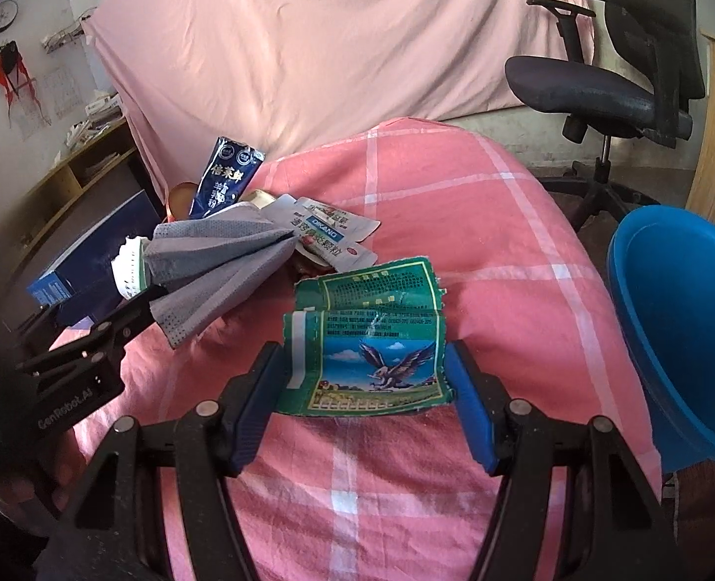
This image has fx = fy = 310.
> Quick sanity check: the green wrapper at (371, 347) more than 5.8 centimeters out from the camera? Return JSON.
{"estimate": true}
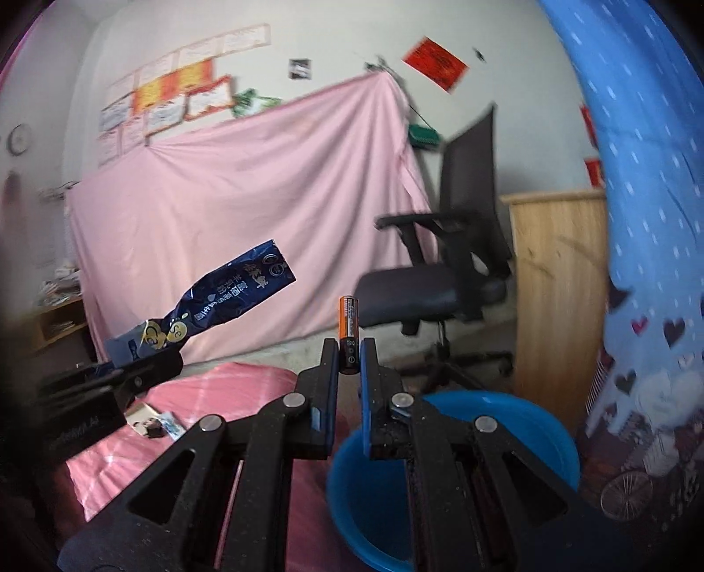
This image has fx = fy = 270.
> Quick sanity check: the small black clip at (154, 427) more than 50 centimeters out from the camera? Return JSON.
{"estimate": false}
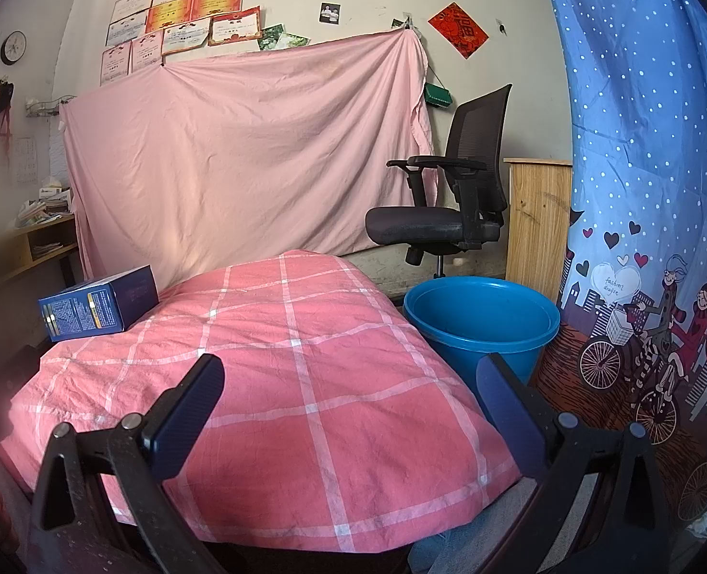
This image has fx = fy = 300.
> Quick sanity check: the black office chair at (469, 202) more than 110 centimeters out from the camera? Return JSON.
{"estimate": false}
